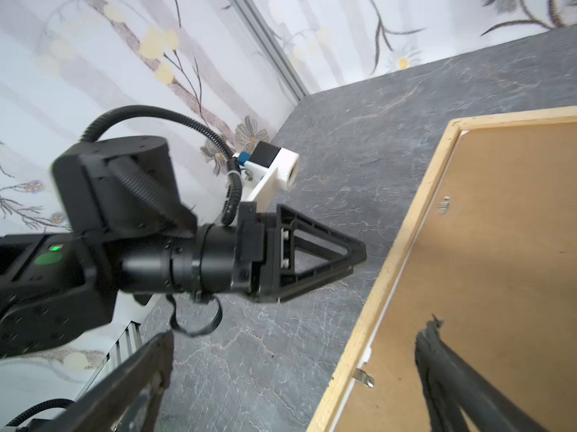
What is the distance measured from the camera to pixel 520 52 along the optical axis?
32.6 centimetres

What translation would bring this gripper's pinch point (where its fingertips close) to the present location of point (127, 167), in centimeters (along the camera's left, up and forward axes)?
(10.5, 7.7, 6.4)

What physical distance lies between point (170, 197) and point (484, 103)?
395 millimetres

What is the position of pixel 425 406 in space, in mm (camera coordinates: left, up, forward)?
(-105, -138, 191)

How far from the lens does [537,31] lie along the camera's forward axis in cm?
34.5

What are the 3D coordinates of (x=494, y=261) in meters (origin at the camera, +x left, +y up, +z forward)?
(-0.180, -0.037, 0.212)

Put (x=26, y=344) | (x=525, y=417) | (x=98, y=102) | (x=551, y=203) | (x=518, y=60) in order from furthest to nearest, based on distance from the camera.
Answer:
(x=98, y=102)
(x=518, y=60)
(x=551, y=203)
(x=26, y=344)
(x=525, y=417)

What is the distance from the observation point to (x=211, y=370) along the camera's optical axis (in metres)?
0.359

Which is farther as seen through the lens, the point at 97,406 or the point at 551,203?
the point at 551,203

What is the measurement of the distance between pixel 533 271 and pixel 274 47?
695 mm

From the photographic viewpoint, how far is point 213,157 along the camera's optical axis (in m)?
0.637

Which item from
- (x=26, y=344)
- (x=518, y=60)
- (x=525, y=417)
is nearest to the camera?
(x=525, y=417)

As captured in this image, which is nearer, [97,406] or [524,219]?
[97,406]

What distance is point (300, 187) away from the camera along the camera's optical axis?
0.468m

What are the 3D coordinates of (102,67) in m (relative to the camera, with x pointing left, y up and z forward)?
(0.365, 0.274, 0.477)

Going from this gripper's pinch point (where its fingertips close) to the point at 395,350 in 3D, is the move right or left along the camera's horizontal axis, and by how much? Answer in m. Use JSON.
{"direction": "right", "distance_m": 0.096}

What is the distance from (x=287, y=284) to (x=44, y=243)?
19.2 centimetres

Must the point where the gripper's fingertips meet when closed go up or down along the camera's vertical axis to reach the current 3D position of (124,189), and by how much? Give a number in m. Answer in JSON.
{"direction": "up", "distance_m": 0.064}

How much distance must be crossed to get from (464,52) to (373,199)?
0.325 meters

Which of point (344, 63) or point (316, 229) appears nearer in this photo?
point (316, 229)

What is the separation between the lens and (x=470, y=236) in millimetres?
234

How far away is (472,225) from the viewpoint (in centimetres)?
23.7

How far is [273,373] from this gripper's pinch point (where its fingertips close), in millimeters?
239

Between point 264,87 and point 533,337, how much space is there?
0.702 metres

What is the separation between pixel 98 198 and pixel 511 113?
405mm

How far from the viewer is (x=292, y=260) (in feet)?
0.648

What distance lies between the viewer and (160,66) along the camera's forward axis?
0.532 metres
